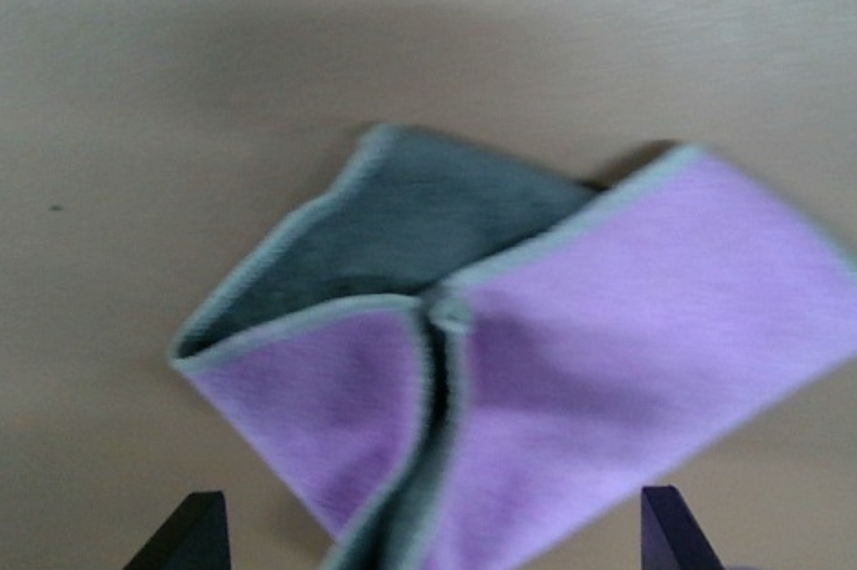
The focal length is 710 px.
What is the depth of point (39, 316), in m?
0.22
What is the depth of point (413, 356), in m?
0.20
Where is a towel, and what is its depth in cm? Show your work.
Position in the image: (472, 347)
Edge pixels: (269, 465), (734, 165)
Size in pixels = sqrt((734 - 269)^2 + (465 - 165)^2) = 553 px
Physical size ≈ 16.7 cm
Distance from the camera = focal length * physical size / size in pixels = 710 * 16.7 / 553 = 21.4 cm
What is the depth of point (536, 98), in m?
0.19
